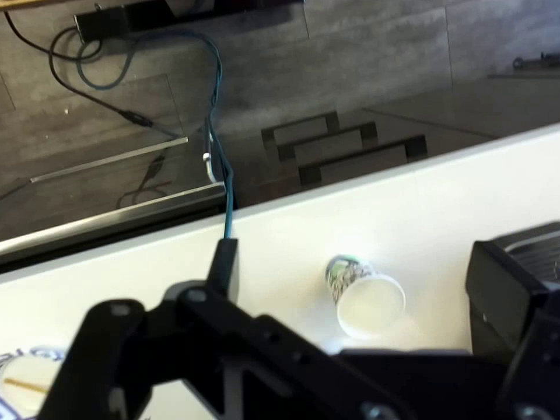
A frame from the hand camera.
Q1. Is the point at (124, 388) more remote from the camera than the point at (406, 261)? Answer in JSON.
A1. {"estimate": false}

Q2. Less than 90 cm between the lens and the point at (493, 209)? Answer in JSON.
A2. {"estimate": true}

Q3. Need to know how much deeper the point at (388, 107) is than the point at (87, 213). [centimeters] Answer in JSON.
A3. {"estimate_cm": 65.5}

